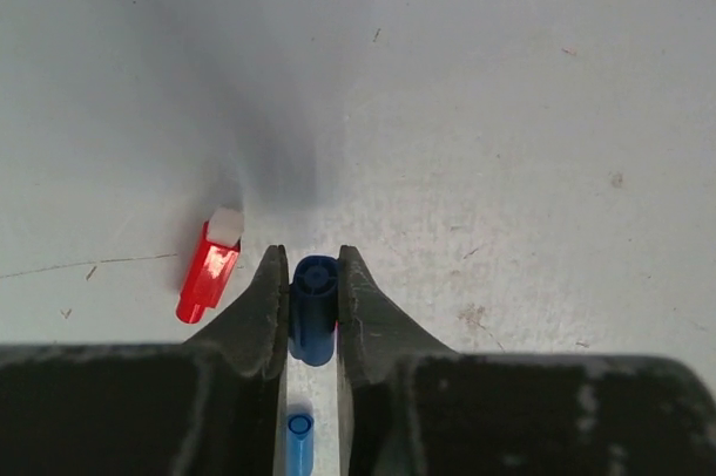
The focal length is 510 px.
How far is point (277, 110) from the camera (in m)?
0.145
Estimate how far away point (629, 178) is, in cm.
17.3
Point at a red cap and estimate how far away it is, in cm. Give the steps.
Location: (209, 265)
Opposite edges: (188, 269), (225, 282)
Span in the image = √((225 − 188)² + (282 − 269)²) = 39 px
Actual span ≈ 1.2 cm
Depth = focal length × actual span ÷ span in the image = 510 × 1.2 ÷ 39 = 15.7 cm
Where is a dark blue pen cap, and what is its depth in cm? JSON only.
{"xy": [313, 306], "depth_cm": 12.2}
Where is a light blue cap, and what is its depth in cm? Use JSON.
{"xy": [298, 441], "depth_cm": 20.3}
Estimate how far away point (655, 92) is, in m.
0.158
